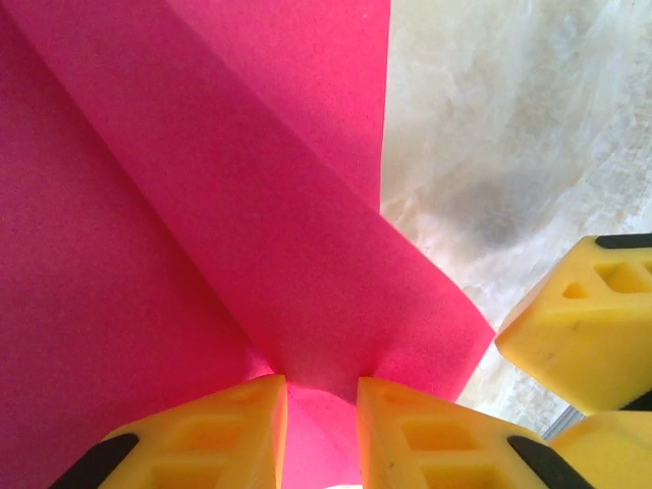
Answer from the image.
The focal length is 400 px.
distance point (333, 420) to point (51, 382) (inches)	3
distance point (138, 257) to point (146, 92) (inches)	1
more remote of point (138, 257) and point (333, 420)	point (333, 420)
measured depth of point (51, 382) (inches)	3
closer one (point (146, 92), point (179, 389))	point (146, 92)
